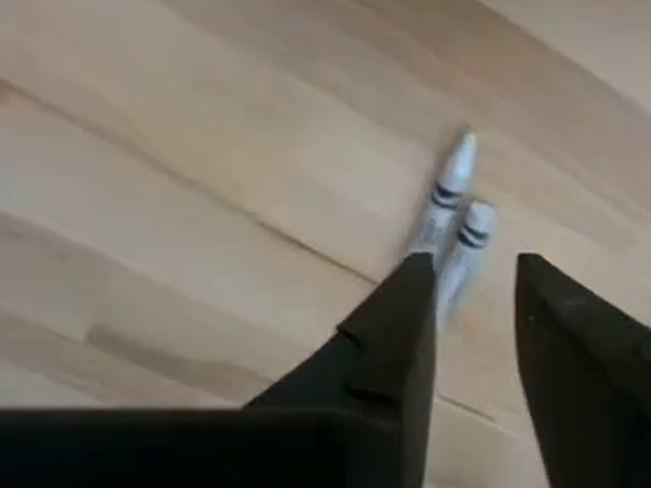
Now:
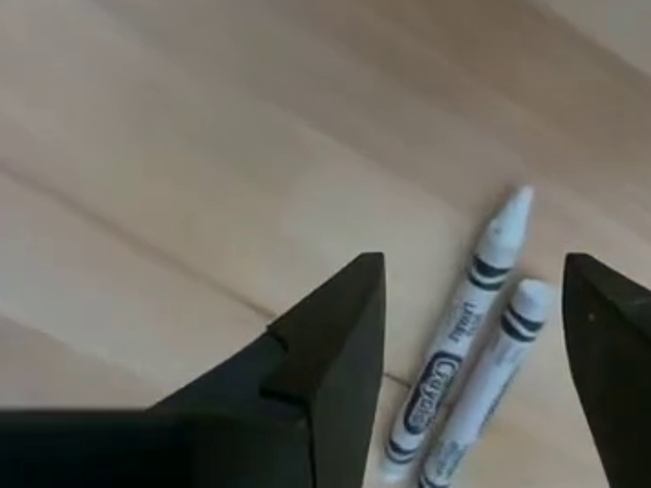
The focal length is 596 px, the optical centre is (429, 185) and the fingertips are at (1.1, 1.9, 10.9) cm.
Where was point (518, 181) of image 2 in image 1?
[465, 129]
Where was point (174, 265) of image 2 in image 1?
[208, 197]
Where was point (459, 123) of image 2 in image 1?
[422, 84]
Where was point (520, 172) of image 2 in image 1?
[466, 119]
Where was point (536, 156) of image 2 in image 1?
[478, 107]
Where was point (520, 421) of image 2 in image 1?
[474, 315]
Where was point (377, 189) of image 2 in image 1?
[363, 133]
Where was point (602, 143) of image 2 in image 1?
[524, 98]
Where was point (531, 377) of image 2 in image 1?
[481, 279]
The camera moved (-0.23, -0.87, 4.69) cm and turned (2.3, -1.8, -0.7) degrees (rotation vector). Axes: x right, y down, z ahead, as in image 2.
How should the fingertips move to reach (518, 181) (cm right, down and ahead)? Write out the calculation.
In image 1: (465, 129)
Lens distortion: small
Corrected for the turn = (465, 129) rotated by (-2.3, 1.8, 0.7) degrees = (484, 154)
Parallax in x = 484 − 518 = -34 px
Pixels from centre = 484 − 429 = 55 px
Depth = (focal length × move right − pixels from centre × move ahead) / parallax = (596 × (-0.23) − 55 × 4.69) / (-34) = (-137.08 − 257.95) / (-34) = -395.03 / (-34) = 11.6 cm
Right of the camera = (x − centre x) × depth / focal length = (518 − 429) × 11.6 / 596 = 1.7 cm
Down from the camera = (y − centre y) × depth / focal length = (181 − 185) × 11.6 / 596 = -0.1 cm
From the fingertips = (right, down, depth) − fingertips = (1.7, -0.1, 11.6) − (1.1, 1.9, 10.9) = (0.6, -2.0, 0.7) cm
Between the fingers? maybe
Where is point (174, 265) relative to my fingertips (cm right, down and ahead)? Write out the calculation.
In image 1: (208, 197)
Lens distortion: small
Corrected for the turn = (208, 197) rotated by (-2.3, 1.8, 0.7) degrees = (228, 218)
Parallax in x = 228 − 174 = 54 px
Pixels from centre = 228 − 429 = -201 px
Depth = (focal length × move right − pixels from centre × move ahead) / parallax = (596 × (-0.23) − (-201) × 4.69) / 54 = (-137.08 − (-942.69)) / 54 = 805.61 / 54 = 14.9 cm
Right of the camera = (x − centre x) × depth / focal length = (174 − 429) × 14.9 / 596 = -6.4 cm
Down from the camera = (y − centre y) × depth / focal length = (265 − 185) × 14.9 / 596 = 2.0 cm
From the fingertips = (right, down, depth) − fingertips = (-6.4, 2.0, 14.9) − (1.1, 1.9, 10.9) = (-7.5, 0.1, 4.0) cm
Between the fingers? no
